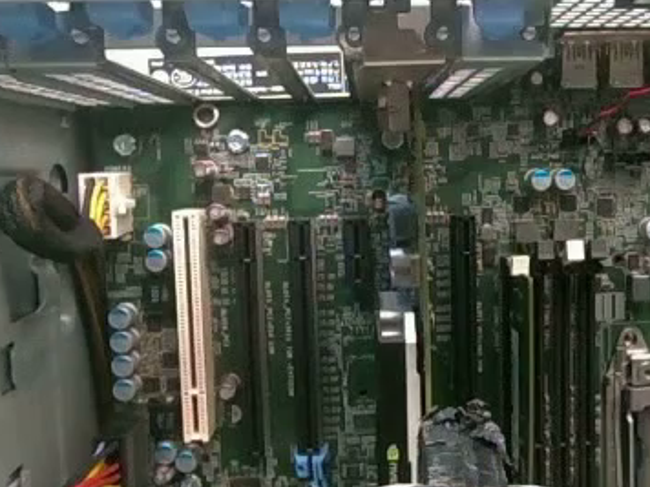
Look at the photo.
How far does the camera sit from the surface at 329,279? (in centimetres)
Around 28.1 centimetres.
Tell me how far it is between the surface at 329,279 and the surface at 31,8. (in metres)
Looks like 0.153 metres.
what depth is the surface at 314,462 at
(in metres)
0.279 metres.
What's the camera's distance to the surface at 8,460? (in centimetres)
It's 22.8 centimetres away.
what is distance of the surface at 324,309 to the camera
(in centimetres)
Roughly 28.2 centimetres.
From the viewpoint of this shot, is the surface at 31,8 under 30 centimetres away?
yes
